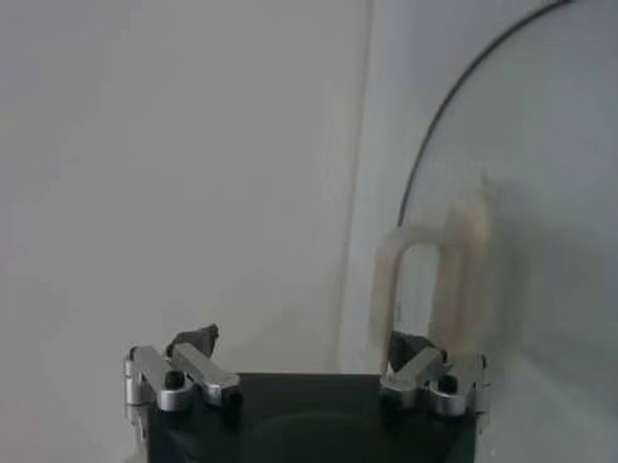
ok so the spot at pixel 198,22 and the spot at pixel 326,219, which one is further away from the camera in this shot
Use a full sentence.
Depth comparison of the spot at pixel 198,22 and the spot at pixel 326,219: the farther is the spot at pixel 326,219.
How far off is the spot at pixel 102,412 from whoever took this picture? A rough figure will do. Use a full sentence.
From the viewpoint of this photo, the spot at pixel 102,412 is 0.53 meters away.
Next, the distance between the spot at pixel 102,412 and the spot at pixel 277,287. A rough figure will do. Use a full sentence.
The distance of the spot at pixel 102,412 from the spot at pixel 277,287 is about 0.29 meters.
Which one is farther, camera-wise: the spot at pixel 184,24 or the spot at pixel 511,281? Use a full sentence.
Seen from the camera, of the spot at pixel 184,24 and the spot at pixel 511,281 the further one is the spot at pixel 184,24.
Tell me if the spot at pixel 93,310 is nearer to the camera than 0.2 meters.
no
